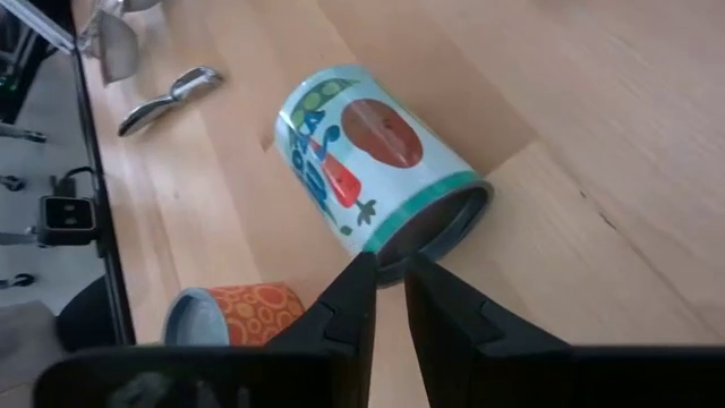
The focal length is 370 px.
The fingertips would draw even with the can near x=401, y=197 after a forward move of 2.2 cm.
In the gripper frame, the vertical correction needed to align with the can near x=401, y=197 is 1.4 cm up.
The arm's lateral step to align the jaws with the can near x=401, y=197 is 0.3 cm right.
